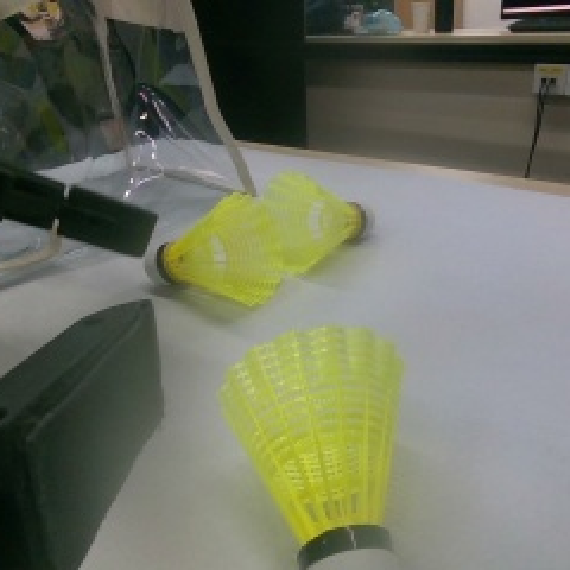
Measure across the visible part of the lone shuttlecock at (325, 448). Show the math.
Real size ≈ 4.6 cm
Edge pixels: (245, 448), (393, 448)
Apparent size = 393 - 245 = 148 px
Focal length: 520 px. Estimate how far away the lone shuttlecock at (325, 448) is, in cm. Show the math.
Distance from the camera = focal length × real size / apparent size = 520 × 4.6 / 148 = 16.2 cm
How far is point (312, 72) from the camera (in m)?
1.91
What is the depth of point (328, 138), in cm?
197.9
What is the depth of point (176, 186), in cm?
50.9
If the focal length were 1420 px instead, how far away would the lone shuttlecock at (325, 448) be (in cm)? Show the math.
Distance from the camera = focal length × real size / apparent size = 1420 × 4.6 / 148 = 44.1 cm
